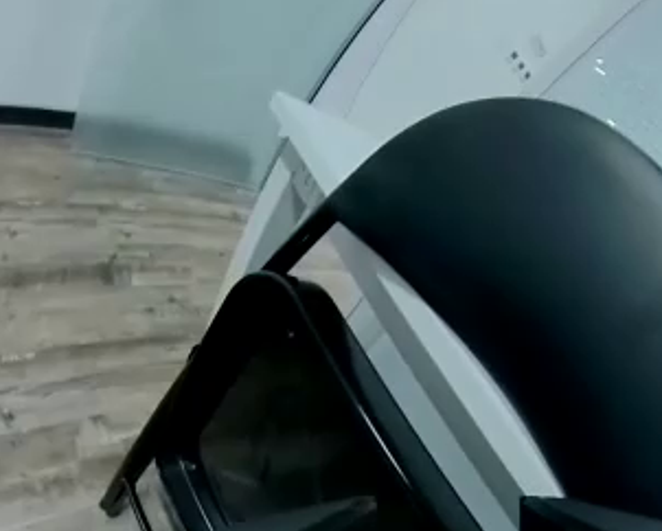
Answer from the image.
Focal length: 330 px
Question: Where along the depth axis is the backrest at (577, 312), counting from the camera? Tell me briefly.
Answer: Relative to the camera, the backrest at (577, 312) sits at a depth of 161 mm.

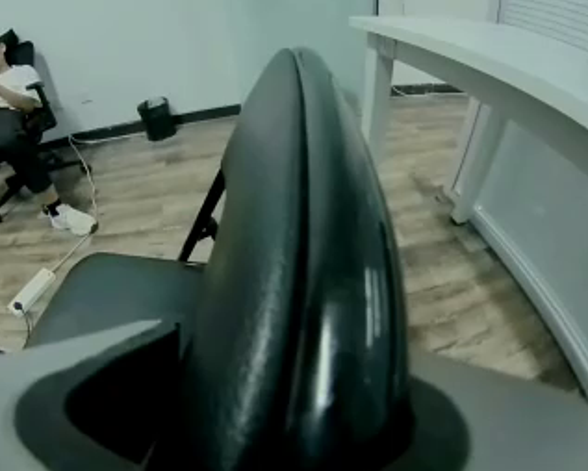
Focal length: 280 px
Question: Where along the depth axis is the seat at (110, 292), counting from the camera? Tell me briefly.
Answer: Relative to the camera, the seat at (110, 292) sits at a depth of 466 mm.

